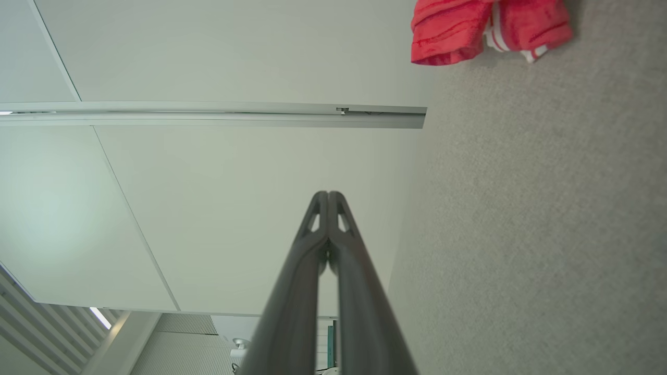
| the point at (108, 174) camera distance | 84.9 cm. |
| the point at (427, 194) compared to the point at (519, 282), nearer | The point at (519, 282). |
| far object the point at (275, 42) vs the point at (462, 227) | The point at (275, 42). |
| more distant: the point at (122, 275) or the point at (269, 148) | The point at (122, 275). |
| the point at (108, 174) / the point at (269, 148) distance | 57.4 cm. |
